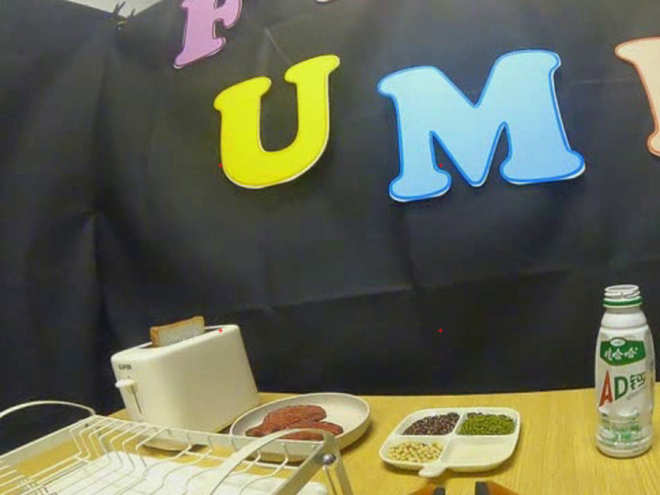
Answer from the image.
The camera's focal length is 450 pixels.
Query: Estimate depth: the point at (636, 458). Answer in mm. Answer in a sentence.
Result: From the viewpoint of this photo, the point at (636, 458) is 300 mm away.
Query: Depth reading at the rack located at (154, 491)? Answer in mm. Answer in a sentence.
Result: The image puts the rack located at (154, 491) at a depth of 396 mm.
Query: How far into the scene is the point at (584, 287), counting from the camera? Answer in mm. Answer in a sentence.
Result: Relative to the camera, the point at (584, 287) sits at a depth of 622 mm.
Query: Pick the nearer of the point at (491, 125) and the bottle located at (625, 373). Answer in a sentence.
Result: Of the point at (491, 125) and the bottle located at (625, 373), the one in front from the camera's view is the bottle located at (625, 373).
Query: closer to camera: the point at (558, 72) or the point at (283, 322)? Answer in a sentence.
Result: When the point at (558, 72) and the point at (283, 322) are compared by distance to the camera, the closer is the point at (558, 72).
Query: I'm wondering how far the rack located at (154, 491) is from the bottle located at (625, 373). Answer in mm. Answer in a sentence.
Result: The 3D distance between the bottle located at (625, 373) and the rack located at (154, 491) comes to 509 mm.
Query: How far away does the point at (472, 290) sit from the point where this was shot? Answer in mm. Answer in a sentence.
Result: Looking through the camera, the point at (472, 290) is about 702 mm away.
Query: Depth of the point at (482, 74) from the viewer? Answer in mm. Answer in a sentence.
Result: The point at (482, 74) sits 702 mm from the camera.
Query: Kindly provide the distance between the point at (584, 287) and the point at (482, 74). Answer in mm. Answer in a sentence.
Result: The point at (584, 287) and the point at (482, 74) are 462 mm apart.
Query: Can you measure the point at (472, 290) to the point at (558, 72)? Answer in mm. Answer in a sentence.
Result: The point at (472, 290) and the point at (558, 72) are 466 mm apart.
